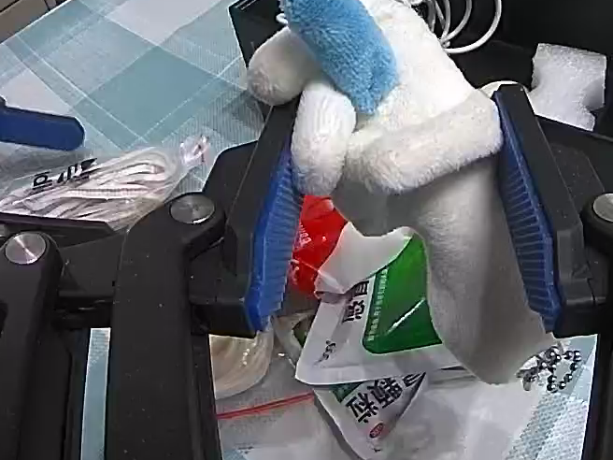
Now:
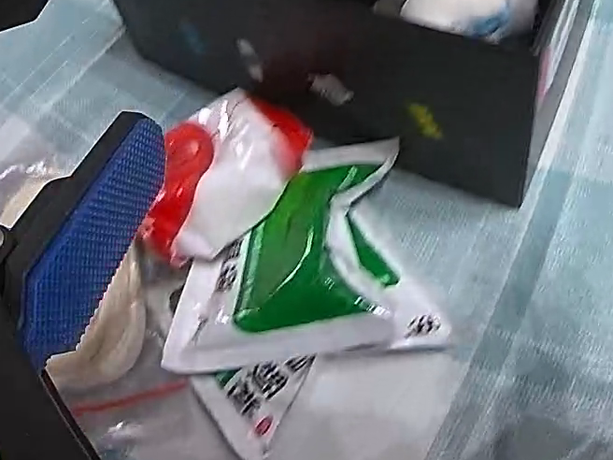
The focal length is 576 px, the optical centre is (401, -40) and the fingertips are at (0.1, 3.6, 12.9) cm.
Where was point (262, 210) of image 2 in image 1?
[387, 258]
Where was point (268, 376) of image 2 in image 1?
[387, 388]
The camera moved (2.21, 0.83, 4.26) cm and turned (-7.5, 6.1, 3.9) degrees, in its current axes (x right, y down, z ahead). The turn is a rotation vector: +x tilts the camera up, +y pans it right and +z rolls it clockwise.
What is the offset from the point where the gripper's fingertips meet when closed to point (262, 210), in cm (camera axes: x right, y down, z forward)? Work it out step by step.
Same point in image 1: (387, 258)
Lens distortion: too large to triangulate
Depth ≈ 14.9 cm
Right of the camera ≈ -4.0 cm
Down from the camera ≈ 7.1 cm
From the fingertips = (right, down, depth) - fingertips = (-4.0, 7.1, 14.9) - (0.1, 3.6, 12.9) = (-4.1, 3.5, 2.0) cm
Would closing now pinch that exact spot? no
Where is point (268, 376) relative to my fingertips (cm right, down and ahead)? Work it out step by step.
Same point in image 1: (387, 388)
Lens distortion: too large to triangulate
Depth ≈ 11.7 cm
Right of the camera ≈ -3.4 cm
Down from the camera ≈ 10.8 cm
From the fingertips = (right, down, depth) - fingertips = (-3.4, 10.8, 11.7) - (0.1, 3.6, 12.9) = (-3.5, 7.2, -1.2) cm
Would closing now pinch that exact spot? no
